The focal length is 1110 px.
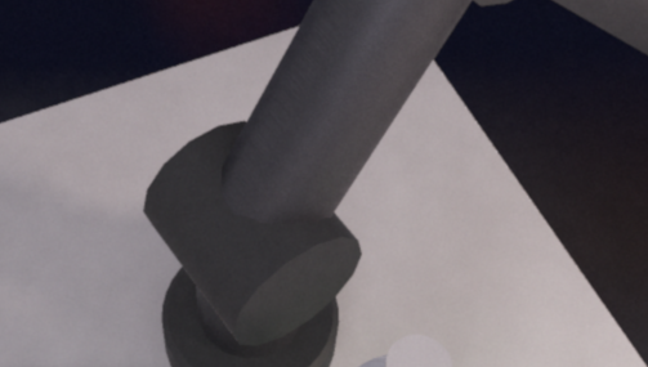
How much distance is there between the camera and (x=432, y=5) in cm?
50.7

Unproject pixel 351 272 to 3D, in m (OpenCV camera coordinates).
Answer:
(0.015, 0.050, 0.632)

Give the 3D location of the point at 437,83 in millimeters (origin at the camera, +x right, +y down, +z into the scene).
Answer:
(87, -78, 864)

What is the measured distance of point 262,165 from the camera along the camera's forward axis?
0.568 meters

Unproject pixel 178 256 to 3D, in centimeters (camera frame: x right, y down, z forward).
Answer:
(-8.1, 4.1, 61.4)

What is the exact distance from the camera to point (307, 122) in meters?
0.547

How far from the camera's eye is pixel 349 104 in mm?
538

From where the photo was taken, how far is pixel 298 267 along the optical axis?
582 millimetres

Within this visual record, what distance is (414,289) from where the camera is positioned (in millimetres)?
761

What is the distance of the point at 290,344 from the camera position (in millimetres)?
694

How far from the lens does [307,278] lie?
0.600m

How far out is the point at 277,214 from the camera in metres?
0.578
